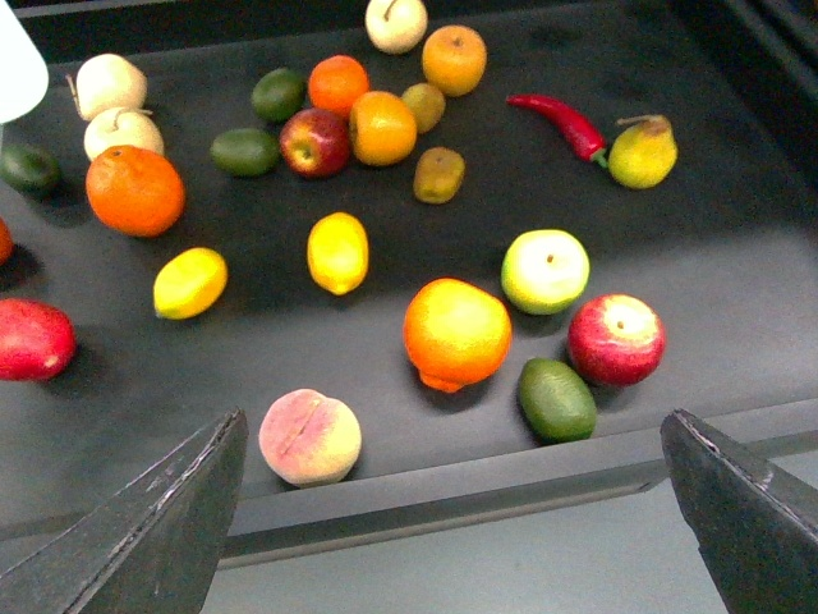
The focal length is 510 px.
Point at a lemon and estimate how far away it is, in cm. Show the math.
Position in the image: (336, 251)
Edges: (337, 212), (337, 296)
Size in the image = 296 - 212 = 84 px
True size ~ 8.9 cm
Depth = focal length * true size / size in the image = 510 * 8.9 / 84 = 54.0 cm
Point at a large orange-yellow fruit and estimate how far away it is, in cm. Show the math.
Position in the image: (455, 331)
Edges: (431, 281), (480, 380)
Size in the image = sqrt((480 - 431)**2 + (380 - 281)**2) = 110 px
True size ~ 9.6 cm
Depth = focal length * true size / size in the image = 510 * 9.6 / 110 = 44.5 cm
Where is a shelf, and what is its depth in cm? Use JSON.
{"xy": [740, 243], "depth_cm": 56.0}
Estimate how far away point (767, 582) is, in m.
0.075
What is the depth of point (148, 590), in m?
0.069
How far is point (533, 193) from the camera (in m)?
0.606
